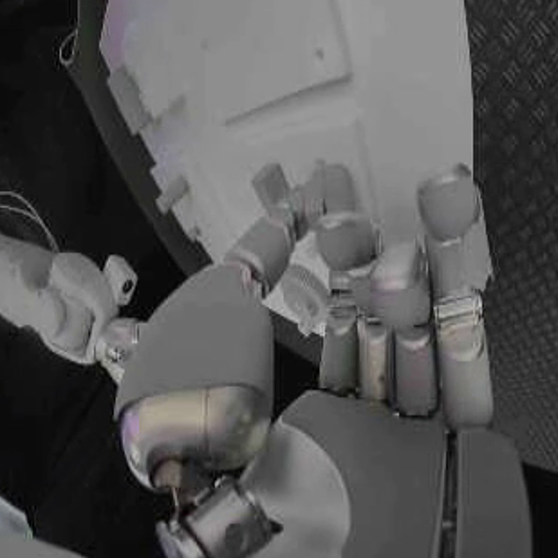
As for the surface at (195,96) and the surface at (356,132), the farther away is the surface at (195,96).
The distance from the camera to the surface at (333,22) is 73 mm.
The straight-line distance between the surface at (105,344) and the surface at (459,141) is 367 mm.
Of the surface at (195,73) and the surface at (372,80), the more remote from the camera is the surface at (195,73).
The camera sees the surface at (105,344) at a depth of 268 mm.
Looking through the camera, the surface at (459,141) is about 75 mm away.
